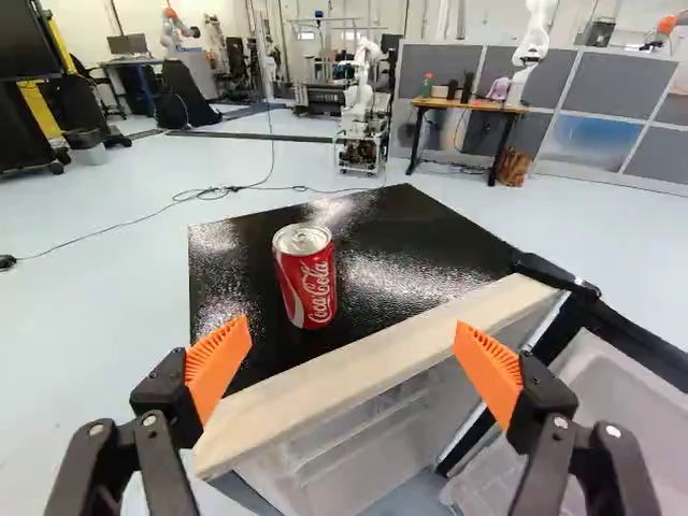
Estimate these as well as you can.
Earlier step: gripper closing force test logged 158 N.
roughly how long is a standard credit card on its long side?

A standard credit card is about 85.6 mm long.

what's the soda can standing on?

A shiny black surface

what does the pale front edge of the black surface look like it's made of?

It looks like light-coloured wood.

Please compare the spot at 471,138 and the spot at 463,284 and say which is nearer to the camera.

the spot at 463,284

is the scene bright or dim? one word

Bright

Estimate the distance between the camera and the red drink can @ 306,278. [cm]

approx. 23 centimeters

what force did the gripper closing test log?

The test logged 158 N.

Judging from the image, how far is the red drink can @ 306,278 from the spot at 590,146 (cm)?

approx. 386 centimeters

